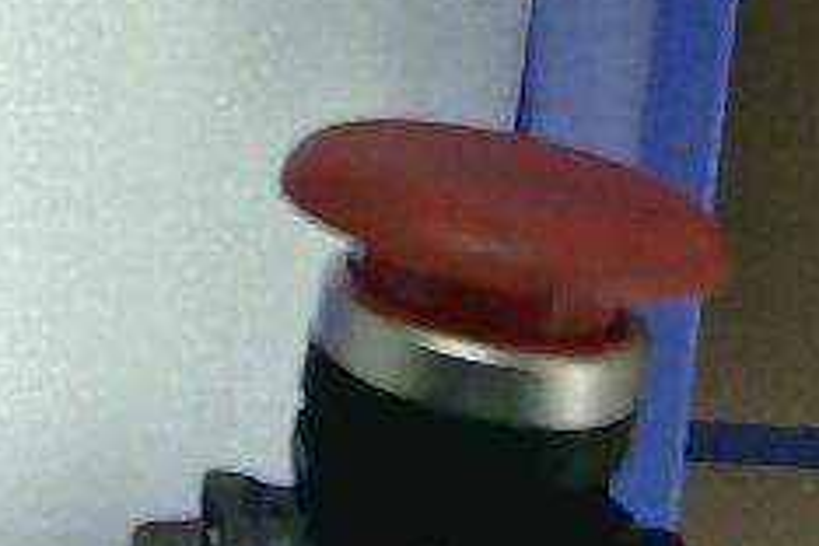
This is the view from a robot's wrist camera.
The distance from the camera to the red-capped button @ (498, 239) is 0.150 m.
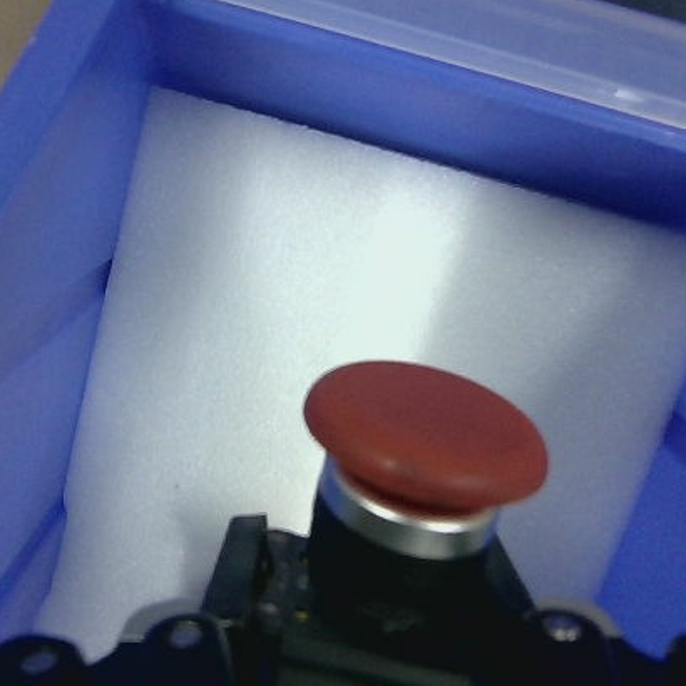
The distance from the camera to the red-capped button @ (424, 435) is 0.126 m.
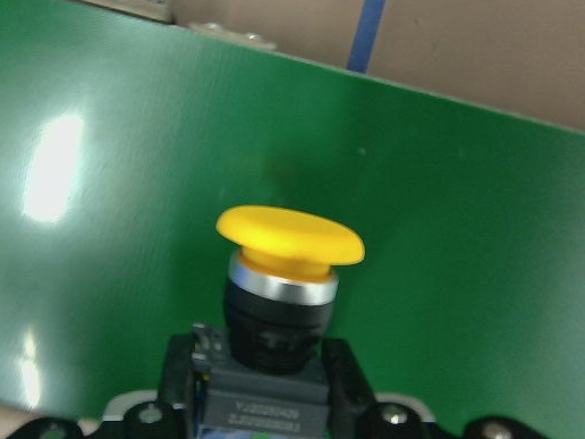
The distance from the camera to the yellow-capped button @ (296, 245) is 0.138 m.
